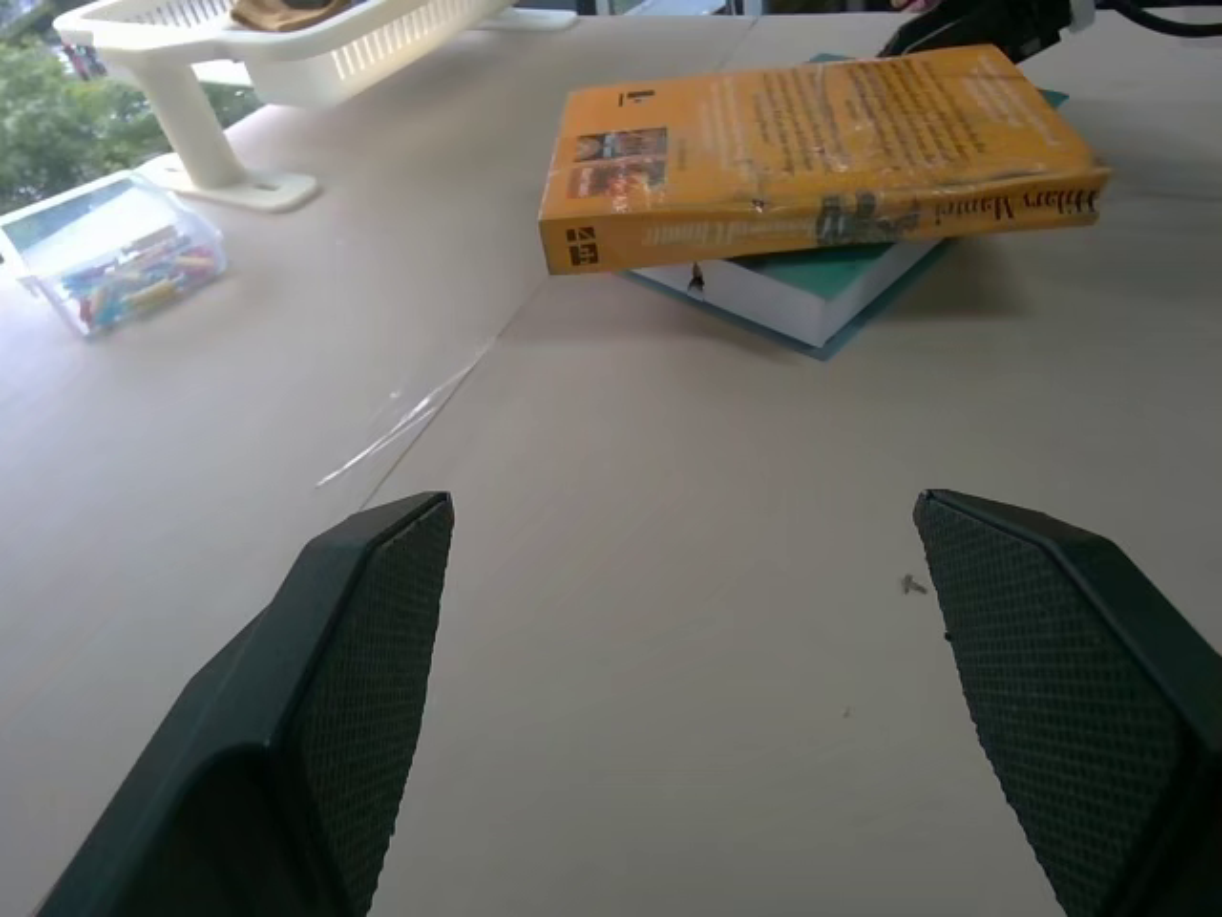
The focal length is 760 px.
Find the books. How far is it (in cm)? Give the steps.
Location: (820, 157)
Endpoints: (548, 182), (1074, 131)
Apparent span = √((1074 - 548)² + (182 - 131)²) = 528 px
Physical span ≈ 22.3 cm
Distance from the camera = focal length × physical span / apparent span = 760 × 22.3 / 528 = 32.1 cm
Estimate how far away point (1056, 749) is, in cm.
7.2
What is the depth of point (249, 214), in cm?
48.2
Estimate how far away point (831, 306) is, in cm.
30.1
